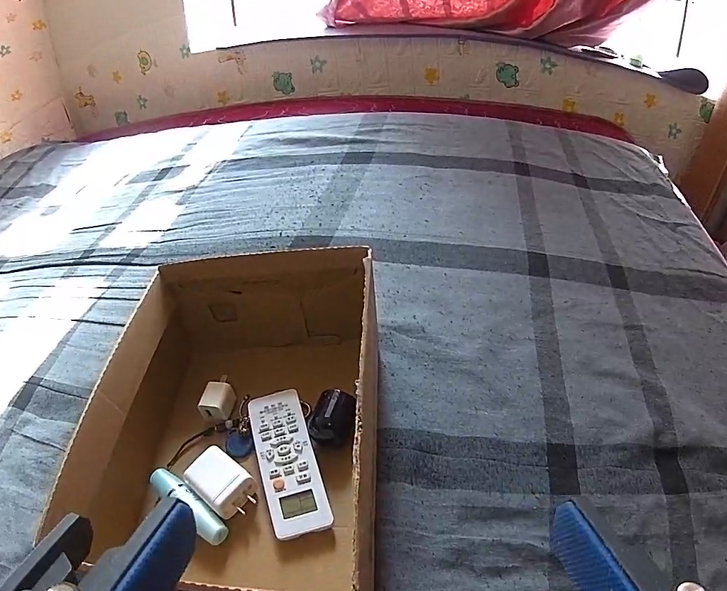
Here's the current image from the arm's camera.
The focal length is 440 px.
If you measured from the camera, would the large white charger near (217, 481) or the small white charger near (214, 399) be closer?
large white charger

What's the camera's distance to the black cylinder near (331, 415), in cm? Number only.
34.7

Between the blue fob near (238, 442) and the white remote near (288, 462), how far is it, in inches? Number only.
2.5

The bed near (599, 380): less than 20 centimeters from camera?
No

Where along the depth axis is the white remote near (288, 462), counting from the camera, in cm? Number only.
32.9

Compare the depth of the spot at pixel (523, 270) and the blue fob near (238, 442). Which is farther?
spot at pixel (523, 270)

